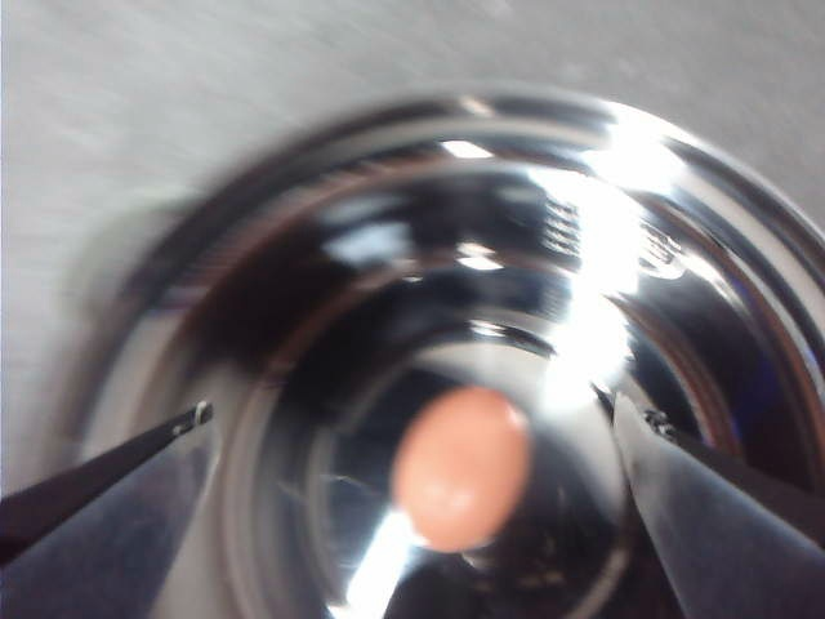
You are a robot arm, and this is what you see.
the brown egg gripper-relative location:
1.4cm right / 4.6cm down / 5.0cm forward
